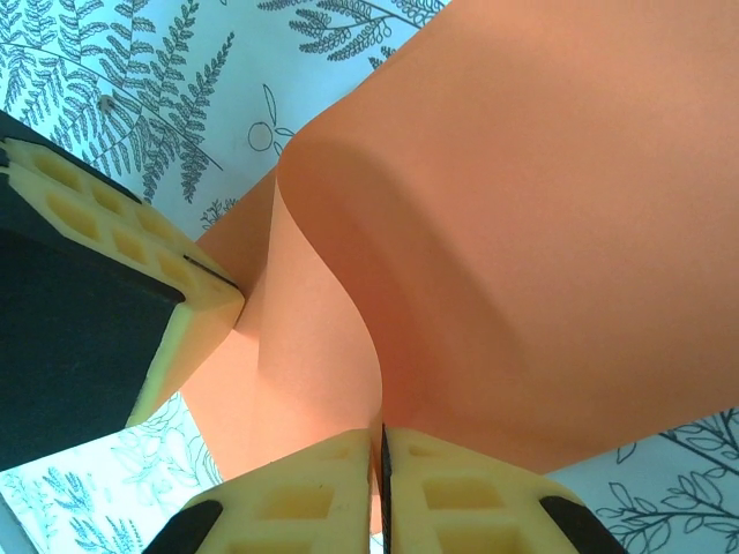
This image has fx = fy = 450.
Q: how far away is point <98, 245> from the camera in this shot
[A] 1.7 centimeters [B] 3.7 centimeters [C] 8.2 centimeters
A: [C]
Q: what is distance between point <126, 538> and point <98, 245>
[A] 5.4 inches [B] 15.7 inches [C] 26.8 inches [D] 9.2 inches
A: [A]
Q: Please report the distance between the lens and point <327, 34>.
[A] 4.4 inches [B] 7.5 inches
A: [A]
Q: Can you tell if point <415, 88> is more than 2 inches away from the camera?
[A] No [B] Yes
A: [B]
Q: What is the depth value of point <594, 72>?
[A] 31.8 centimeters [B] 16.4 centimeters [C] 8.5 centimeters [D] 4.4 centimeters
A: [C]
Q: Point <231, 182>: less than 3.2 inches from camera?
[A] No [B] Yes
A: [A]
